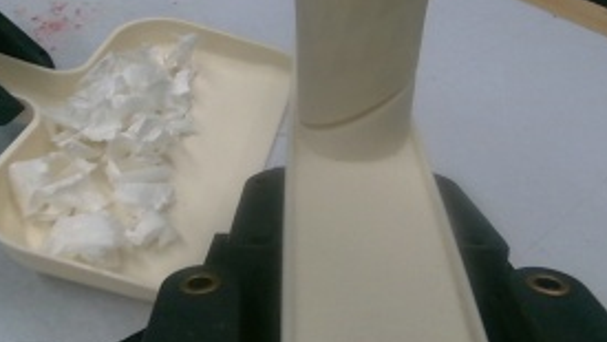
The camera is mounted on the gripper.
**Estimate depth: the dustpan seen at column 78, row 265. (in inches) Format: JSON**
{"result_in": 7.0}

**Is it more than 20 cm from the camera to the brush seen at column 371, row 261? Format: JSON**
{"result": false}

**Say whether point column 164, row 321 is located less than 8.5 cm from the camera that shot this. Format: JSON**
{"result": true}

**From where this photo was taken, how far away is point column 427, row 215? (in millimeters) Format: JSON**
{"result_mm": 87}

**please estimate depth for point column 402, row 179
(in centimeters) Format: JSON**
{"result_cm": 9.5}

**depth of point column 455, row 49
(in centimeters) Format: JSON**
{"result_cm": 34.5}

